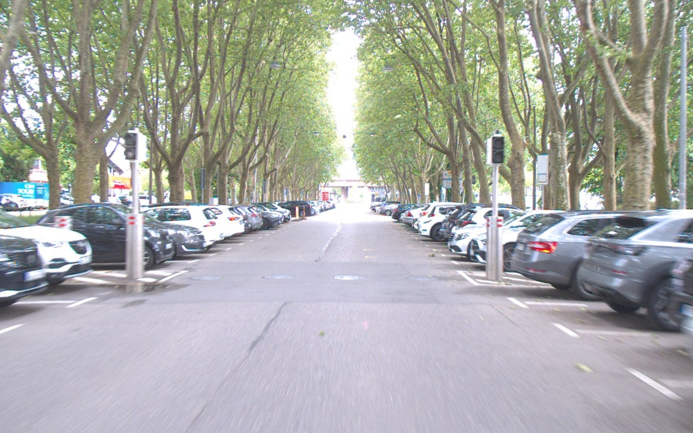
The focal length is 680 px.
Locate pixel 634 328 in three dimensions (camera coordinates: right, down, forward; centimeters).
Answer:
(368, 137, 871)

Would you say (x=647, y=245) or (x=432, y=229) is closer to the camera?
(x=647, y=245)

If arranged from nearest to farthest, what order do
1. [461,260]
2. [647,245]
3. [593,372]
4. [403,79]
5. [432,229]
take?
1. [593,372]
2. [647,245]
3. [461,260]
4. [432,229]
5. [403,79]

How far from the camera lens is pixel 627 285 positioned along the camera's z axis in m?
8.85

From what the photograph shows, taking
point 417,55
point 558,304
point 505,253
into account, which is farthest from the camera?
point 417,55

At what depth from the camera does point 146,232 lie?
1459 centimetres

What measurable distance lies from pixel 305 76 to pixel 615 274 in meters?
58.0

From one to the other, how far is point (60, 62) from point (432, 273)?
4115 cm

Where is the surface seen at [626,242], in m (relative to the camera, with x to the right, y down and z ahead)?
(3.72, 0.33, 9.02)

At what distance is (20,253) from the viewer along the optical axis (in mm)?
9751

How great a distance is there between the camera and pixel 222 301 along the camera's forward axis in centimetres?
1085

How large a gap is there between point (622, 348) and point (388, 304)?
12.4 feet

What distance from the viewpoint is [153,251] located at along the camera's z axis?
1636 centimetres

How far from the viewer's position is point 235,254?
20688mm

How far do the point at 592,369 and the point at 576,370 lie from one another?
0.15 metres

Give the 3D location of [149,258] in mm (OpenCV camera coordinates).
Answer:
(-4643, 940, 16307)

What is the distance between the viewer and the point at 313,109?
6189 cm

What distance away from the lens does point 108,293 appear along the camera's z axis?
39.5 ft

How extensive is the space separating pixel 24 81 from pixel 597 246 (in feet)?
137

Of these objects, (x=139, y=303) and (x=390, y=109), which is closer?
(x=139, y=303)

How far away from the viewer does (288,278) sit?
45.9 ft

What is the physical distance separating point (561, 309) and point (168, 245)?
10154 mm

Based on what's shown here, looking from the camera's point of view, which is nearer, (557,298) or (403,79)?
(557,298)
